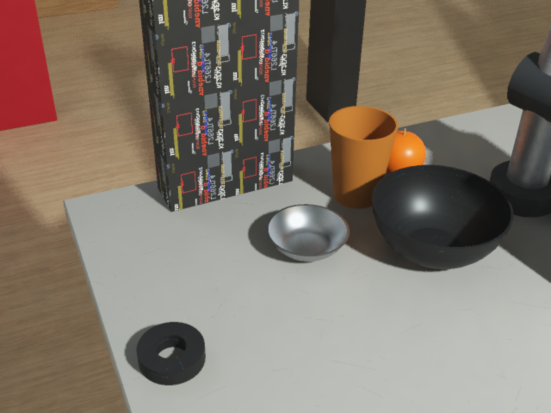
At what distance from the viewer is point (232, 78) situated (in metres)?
0.882

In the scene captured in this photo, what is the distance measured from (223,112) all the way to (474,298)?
378mm

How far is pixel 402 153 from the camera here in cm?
99.0

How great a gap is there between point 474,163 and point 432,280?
0.277 m

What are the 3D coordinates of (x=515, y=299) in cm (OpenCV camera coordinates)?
(27.8, 10.8, 83.7)

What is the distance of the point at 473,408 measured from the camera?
714 millimetres

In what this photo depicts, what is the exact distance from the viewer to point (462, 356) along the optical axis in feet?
2.516

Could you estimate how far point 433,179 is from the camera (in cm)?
94.1

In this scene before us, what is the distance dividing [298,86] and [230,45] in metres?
2.292

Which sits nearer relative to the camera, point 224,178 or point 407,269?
point 407,269

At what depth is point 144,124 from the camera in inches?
111.98

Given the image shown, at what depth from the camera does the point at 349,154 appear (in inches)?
35.95

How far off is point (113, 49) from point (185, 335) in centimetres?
284.5

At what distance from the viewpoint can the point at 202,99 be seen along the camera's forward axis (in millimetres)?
881

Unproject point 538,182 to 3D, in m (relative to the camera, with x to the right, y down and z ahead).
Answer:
(0.345, -0.031, 0.949)

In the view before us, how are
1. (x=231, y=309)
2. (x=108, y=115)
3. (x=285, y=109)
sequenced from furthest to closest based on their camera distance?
(x=108, y=115) > (x=285, y=109) > (x=231, y=309)

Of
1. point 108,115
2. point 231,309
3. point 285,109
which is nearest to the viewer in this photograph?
point 231,309

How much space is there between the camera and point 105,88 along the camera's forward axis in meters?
3.078

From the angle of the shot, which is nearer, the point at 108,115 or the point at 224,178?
the point at 224,178

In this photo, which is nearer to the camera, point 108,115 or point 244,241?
point 244,241

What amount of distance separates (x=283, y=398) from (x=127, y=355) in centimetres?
17.2

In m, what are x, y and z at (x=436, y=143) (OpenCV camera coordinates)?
(0.247, -0.097, 1.108)

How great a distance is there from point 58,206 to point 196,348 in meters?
1.794
